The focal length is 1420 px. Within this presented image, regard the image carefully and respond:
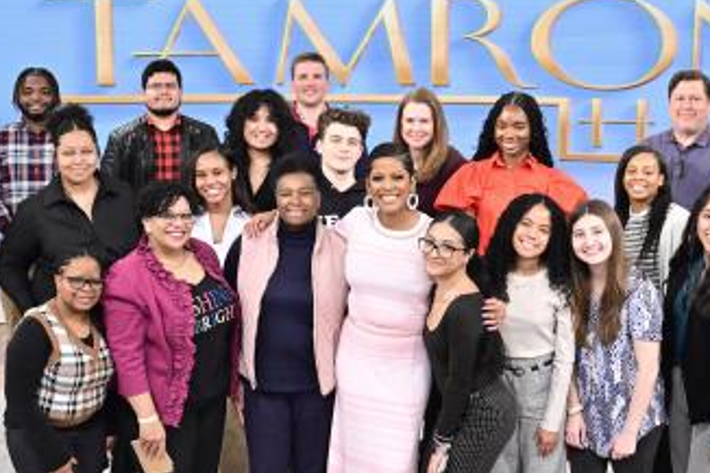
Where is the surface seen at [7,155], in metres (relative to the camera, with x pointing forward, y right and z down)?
(5.29, -1.29, -0.30)

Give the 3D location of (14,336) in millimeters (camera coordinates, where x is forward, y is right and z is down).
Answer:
(3750, -902, 265)

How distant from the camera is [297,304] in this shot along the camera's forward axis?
4099mm

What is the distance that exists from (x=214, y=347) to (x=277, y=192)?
1.57 feet

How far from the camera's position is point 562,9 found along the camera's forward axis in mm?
8004

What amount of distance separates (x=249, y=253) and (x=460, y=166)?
1.24 m

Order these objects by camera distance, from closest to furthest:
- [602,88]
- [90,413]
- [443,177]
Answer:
1. [90,413]
2. [443,177]
3. [602,88]

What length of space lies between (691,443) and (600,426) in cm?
29

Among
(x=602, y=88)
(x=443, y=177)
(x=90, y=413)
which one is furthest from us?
(x=602, y=88)

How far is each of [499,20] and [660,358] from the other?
4.19 meters

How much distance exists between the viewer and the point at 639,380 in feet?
13.5

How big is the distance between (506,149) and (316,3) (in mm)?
3528

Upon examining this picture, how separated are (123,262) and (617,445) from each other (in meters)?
1.54

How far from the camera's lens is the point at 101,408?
396 cm

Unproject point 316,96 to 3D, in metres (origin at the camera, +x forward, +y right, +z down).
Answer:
(5.38, -0.14, -0.53)

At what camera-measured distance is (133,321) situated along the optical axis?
3.88m

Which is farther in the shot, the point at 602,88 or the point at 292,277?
the point at 602,88

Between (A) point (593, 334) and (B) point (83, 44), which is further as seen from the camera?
(B) point (83, 44)

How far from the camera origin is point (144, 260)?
3930 mm

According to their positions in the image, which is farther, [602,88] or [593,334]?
[602,88]

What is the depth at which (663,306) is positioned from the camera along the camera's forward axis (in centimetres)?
419

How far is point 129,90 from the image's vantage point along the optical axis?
820 cm

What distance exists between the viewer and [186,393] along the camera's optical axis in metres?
4.00
